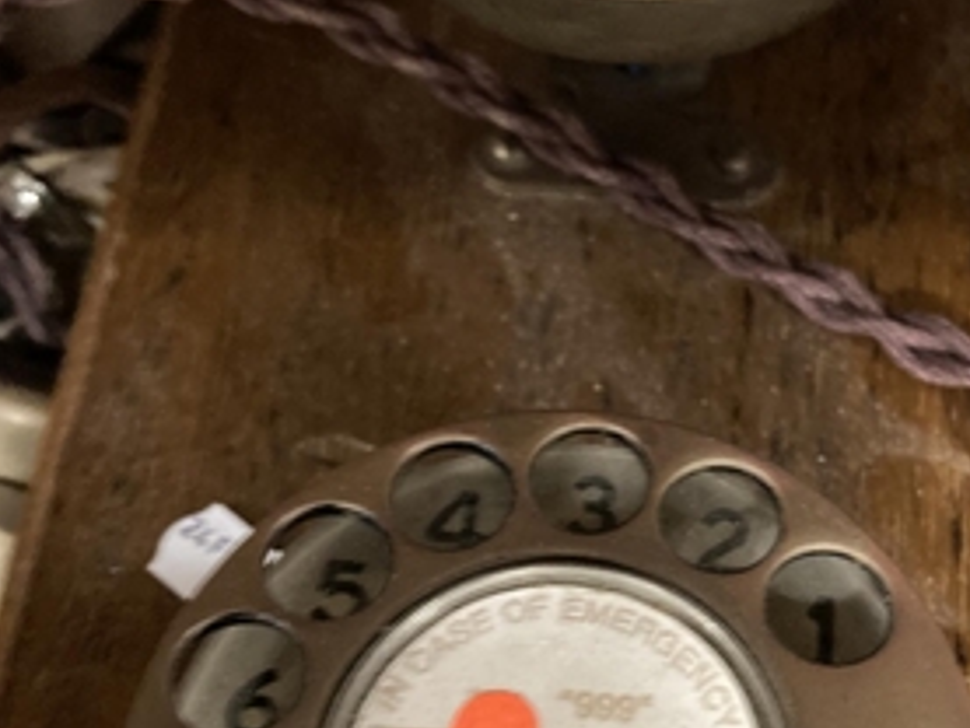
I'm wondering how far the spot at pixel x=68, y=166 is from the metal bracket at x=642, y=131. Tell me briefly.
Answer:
Straight line: 72mm.
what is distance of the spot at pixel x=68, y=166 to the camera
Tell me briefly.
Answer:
Looks like 301mm.
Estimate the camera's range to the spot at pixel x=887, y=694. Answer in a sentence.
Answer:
It's about 229mm away.
